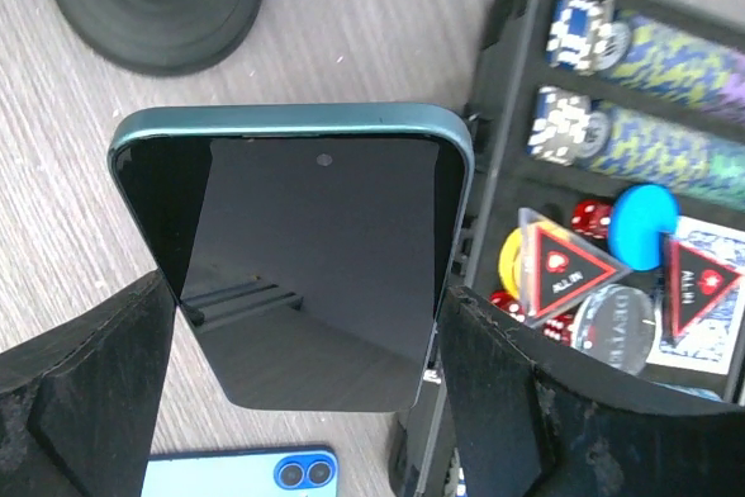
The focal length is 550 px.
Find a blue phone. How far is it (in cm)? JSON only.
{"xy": [245, 490], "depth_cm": 33.3}
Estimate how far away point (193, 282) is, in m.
0.136
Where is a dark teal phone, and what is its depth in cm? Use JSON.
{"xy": [297, 202], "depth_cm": 11.2}
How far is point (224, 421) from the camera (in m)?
0.333
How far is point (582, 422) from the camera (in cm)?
6.9
